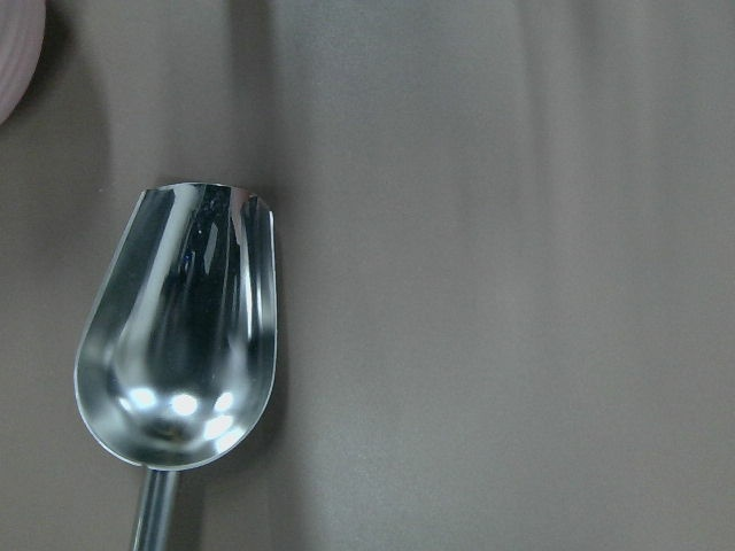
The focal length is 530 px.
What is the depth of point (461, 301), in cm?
30.1
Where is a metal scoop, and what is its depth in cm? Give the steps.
Pixel: (175, 372)
Edge pixels: (84, 333), (268, 397)
Apparent span = √((268 − 84)² + (397 − 333)²) = 195 px
True span ≈ 9.7 cm
Depth = focal length × true span / apparent span = 530 × 9.7 / 195 = 26.4 cm
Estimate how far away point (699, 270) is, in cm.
30.4
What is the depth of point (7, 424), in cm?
29.8
